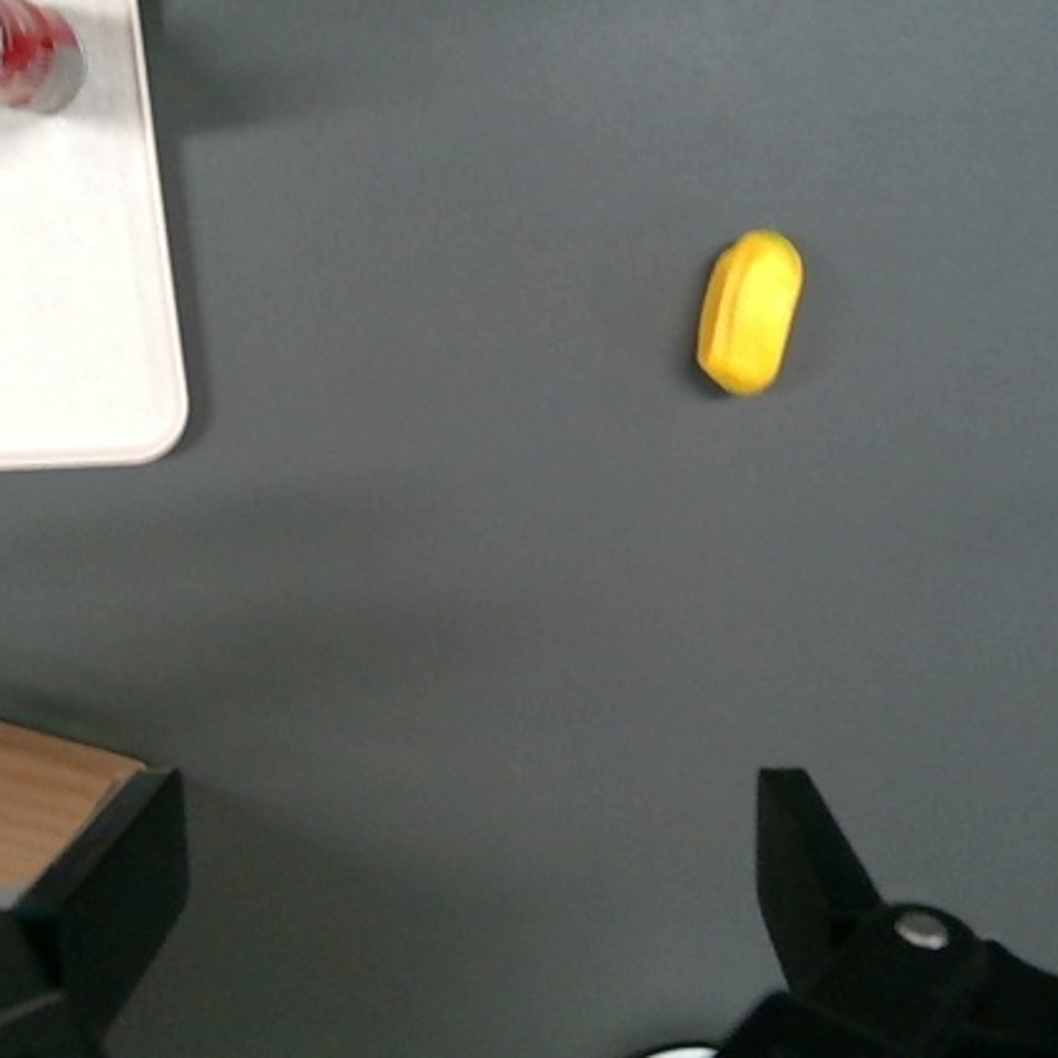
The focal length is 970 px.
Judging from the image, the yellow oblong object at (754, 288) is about 3.2 inches long.
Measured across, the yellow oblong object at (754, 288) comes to 1.7 inches.
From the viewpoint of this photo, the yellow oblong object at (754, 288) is 18.7 inches away.
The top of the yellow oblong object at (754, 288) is 1.8 inches above the table.
